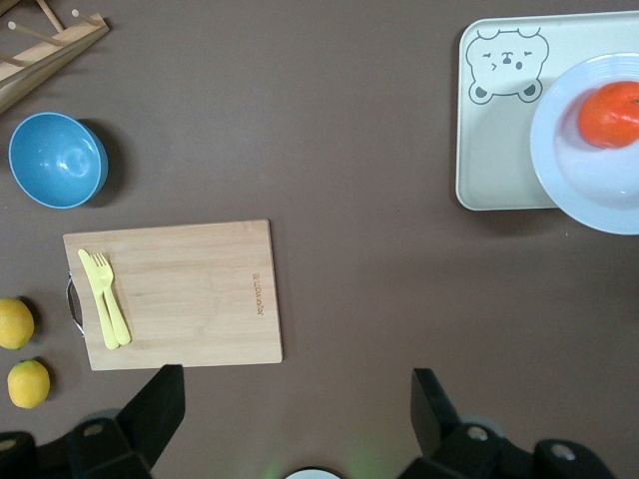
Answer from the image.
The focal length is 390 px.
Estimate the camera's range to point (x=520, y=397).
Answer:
25.6 in
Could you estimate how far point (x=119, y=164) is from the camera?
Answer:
23.5 in
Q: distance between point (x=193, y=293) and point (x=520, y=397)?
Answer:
22.6 in
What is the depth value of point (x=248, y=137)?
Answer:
22.9 in
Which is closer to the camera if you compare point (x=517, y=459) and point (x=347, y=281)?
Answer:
Point (x=517, y=459)
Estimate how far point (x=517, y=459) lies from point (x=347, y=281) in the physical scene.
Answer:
20.5 in
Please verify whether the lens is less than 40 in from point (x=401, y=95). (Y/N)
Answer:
Y
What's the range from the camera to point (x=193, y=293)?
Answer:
24.5 in
